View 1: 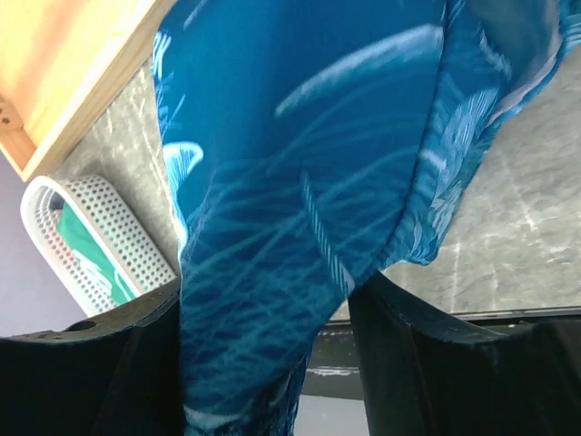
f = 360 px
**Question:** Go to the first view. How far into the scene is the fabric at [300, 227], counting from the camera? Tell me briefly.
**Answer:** It's 8.3 cm away.

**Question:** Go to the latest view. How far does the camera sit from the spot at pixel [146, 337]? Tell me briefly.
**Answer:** That's 7.4 cm.

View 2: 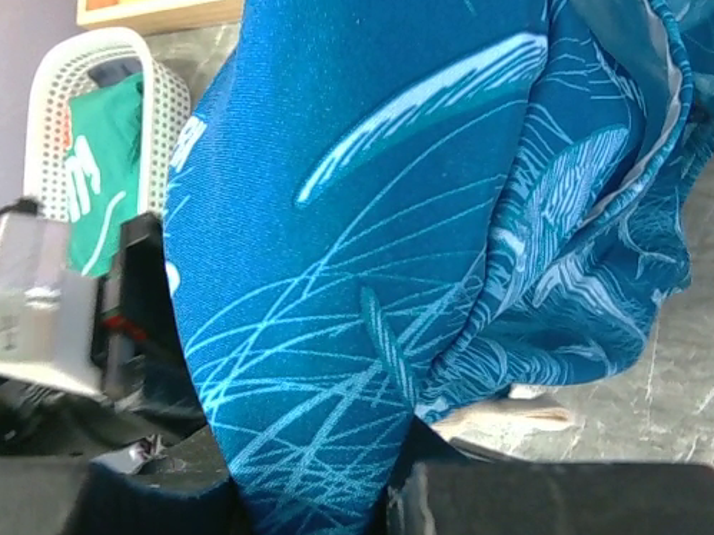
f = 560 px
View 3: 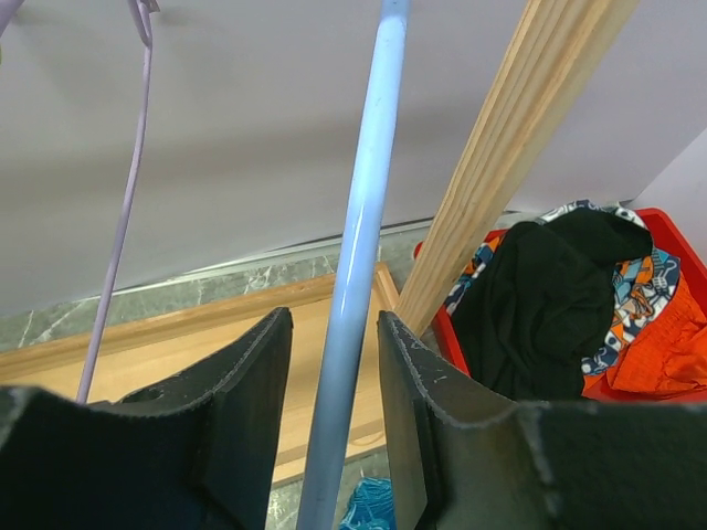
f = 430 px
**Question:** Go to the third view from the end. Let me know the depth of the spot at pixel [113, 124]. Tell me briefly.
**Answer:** The camera is 53.3 cm from the spot at pixel [113, 124].

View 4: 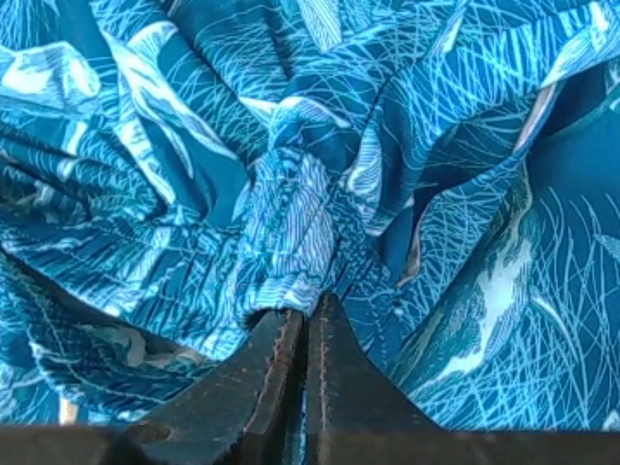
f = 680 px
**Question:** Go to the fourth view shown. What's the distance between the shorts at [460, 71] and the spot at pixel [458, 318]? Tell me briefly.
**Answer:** Approximately 8.2 cm.

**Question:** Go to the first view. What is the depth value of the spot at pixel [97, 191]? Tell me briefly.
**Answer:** Around 56.5 cm.

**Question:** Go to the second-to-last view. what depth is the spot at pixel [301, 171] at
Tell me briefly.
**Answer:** Its depth is about 55.3 cm.

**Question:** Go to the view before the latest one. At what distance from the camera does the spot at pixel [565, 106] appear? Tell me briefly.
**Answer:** It's about 22.1 cm away.

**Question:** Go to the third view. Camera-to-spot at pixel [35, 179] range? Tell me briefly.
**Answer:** I'd estimate 43.8 cm.

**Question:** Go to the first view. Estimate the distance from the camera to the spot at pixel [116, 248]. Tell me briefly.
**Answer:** Estimated at 54.4 cm.

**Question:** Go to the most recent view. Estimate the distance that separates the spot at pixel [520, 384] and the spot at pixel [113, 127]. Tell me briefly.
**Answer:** approx 17.7 cm

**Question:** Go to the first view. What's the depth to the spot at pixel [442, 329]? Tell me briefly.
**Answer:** Approximately 7.2 cm.

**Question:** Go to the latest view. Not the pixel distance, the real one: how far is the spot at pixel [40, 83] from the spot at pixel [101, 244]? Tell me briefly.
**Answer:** approx 7.2 cm

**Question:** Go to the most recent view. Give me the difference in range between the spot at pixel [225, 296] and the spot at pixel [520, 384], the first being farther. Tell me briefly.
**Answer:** It's 3.2 cm farther away.

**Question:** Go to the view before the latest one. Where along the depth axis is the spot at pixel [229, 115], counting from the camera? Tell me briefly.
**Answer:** 44.3 cm, roughly.

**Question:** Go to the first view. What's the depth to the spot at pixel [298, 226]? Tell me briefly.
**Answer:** 8.3 cm.

